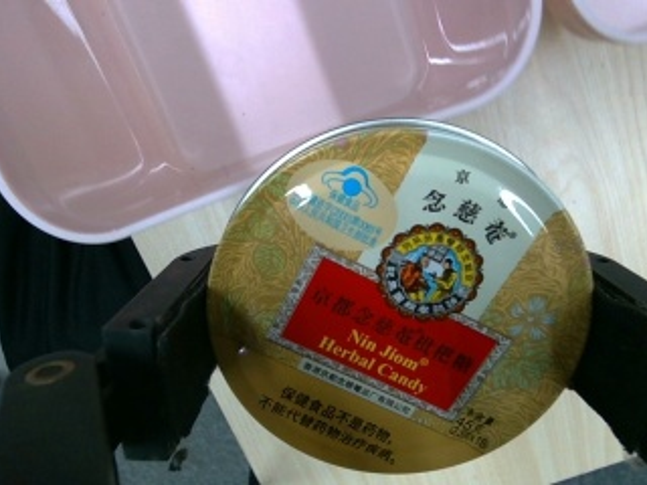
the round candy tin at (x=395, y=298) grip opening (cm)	6.1
